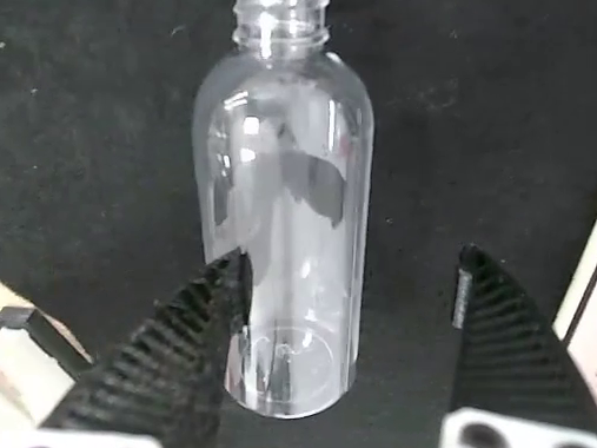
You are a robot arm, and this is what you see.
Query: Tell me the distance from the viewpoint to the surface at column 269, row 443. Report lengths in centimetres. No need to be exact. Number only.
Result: 23
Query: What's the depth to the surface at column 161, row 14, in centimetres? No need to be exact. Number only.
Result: 13
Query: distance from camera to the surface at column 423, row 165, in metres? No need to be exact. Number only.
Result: 0.15
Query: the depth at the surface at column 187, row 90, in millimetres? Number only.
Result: 142
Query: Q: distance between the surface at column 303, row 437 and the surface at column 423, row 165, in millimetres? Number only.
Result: 131
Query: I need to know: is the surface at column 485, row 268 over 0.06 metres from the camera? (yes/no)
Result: Yes.
